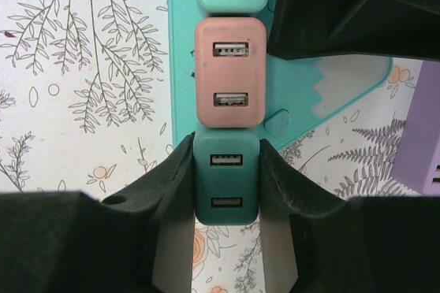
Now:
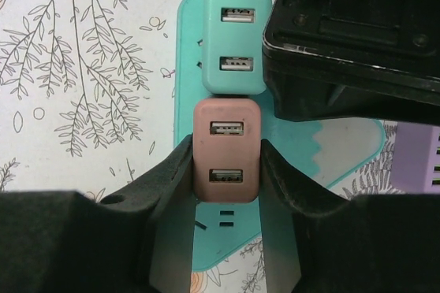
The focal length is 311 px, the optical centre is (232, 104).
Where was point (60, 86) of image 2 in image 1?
[75, 63]
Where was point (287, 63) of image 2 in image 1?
moved
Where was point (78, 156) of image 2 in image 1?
[91, 133]
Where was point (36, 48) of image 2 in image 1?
[51, 24]
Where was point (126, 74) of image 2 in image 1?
[141, 55]
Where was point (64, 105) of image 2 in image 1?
[78, 83]
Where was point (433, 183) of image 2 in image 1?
[433, 180]
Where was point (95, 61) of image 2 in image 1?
[110, 40]
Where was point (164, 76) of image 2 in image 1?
hidden
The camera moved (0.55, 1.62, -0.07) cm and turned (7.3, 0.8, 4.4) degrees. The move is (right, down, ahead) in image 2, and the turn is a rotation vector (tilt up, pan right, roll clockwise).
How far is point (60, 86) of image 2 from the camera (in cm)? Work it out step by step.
Same point in image 1: (75, 63)
Lens distortion: small
With the camera's turn undone = (75, 63) rotated by (-7.3, -0.8, -4.4) degrees = (69, 115)
Disparity in y = 115 − 86 = 29 px
Pixels from centre = 115 − 104 = 11 px
Depth = (focal length × move down − pixels from centre × move ahead) / disparity = (311 × 1.62 − 11 × (-0.07)) / 29 = (503.82 − (-0.77)) / 29 = 504.59 / 29 = 17.4 cm
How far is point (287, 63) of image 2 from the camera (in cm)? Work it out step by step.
Same point in image 1: it moved, so can't triangulate
Depth ≈ 8.7 cm
